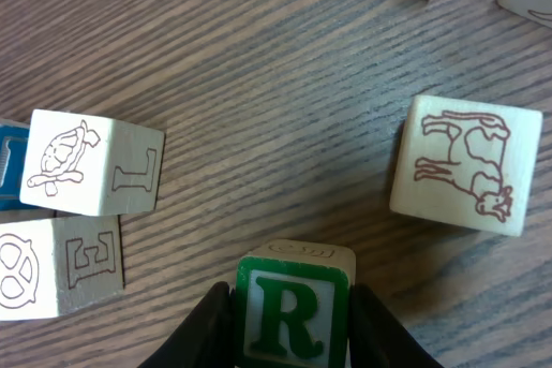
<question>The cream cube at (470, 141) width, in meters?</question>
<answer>roughly 0.030 m</answer>
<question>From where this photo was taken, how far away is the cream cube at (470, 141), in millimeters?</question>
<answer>roughly 82 mm</answer>
